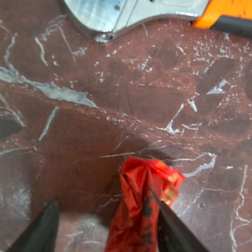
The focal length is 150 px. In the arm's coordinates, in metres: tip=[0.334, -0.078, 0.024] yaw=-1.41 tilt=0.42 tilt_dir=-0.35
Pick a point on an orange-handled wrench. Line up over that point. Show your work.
Orange-handled wrench: pixel (124, 6)
Spot straight below the gripper: (103, 199)
Offset right in the picture ≈ 0.008 m
Offset up in the picture ≈ 0.107 m
Picture right, in the arm's axes = (cos(yaw), sin(yaw)) = (cos(-1.41), sin(-1.41)) = (0.160, -0.987)
Picture up, in the arm's axes = (-sin(yaw), cos(yaw)) = (0.987, 0.160)
Move = offset right · picture right + offset up · picture up = 0.008 · (0.160, -0.987) + 0.107 · (0.987, 0.160) = (0.107, 0.009) m
New position = tip + move = (0.334, -0.078) + (0.107, 0.009) = (0.441, -0.069) m
Distance to move = √(0.107² + 0.009²) = 0.107 m
Lined up already (within 0.02 m)? 0.107 ≥ 0.02, so no
